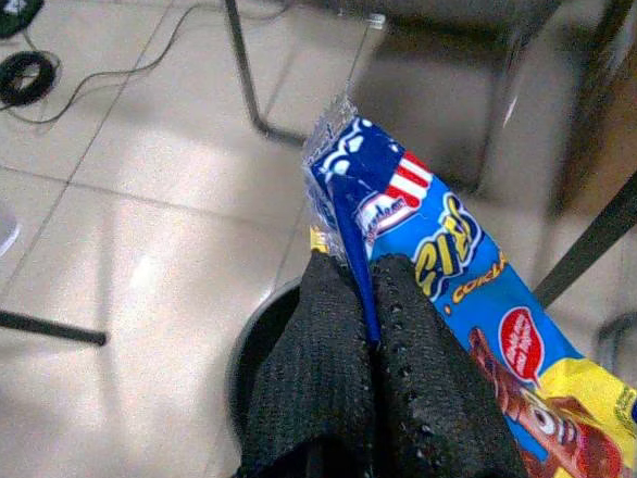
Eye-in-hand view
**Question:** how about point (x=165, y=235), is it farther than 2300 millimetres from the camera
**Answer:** No

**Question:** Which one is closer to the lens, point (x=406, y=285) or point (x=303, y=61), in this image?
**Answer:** It looks like point (x=406, y=285) is nearer.

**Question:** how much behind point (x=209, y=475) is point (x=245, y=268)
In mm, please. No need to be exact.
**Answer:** Estimated 134 millimetres.

